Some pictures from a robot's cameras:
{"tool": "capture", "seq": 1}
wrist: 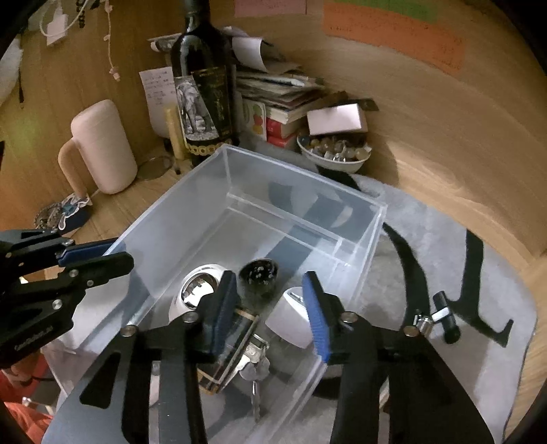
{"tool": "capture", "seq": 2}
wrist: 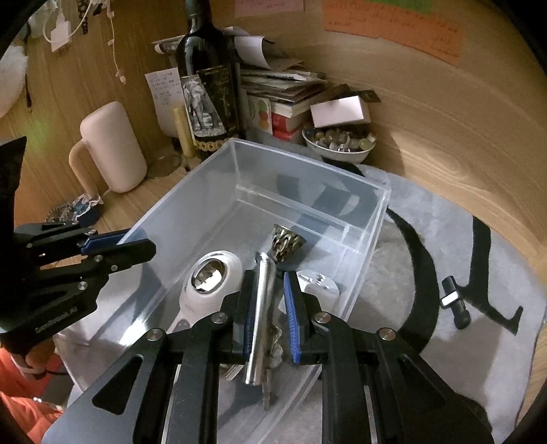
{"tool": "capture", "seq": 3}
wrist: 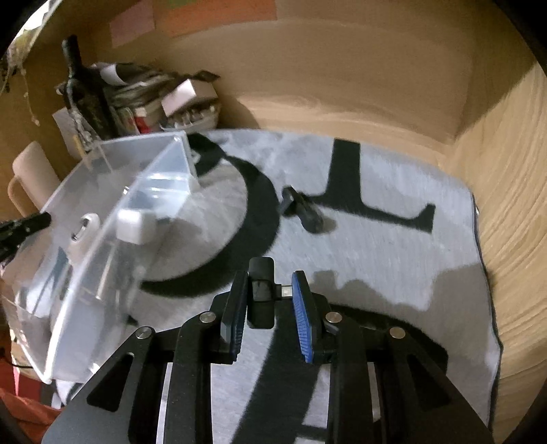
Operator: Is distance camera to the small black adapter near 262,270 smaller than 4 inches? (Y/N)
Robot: N.
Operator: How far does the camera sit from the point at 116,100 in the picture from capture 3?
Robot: About 9.5 inches.
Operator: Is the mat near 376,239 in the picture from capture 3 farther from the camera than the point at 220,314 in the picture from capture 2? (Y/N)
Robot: Y.
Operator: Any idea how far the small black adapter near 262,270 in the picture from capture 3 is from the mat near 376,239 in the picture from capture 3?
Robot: About 5.1 inches.
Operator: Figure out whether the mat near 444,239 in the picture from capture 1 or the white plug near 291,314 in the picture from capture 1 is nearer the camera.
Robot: The white plug.
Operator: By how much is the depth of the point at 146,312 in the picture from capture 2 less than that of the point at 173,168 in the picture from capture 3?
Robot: 2.0 inches.
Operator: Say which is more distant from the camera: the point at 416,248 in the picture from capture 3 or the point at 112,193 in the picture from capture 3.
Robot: The point at 112,193 in the picture from capture 3.
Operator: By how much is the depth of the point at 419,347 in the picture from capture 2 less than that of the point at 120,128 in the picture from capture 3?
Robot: 6.2 inches.
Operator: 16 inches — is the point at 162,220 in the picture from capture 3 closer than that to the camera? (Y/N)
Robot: Y.
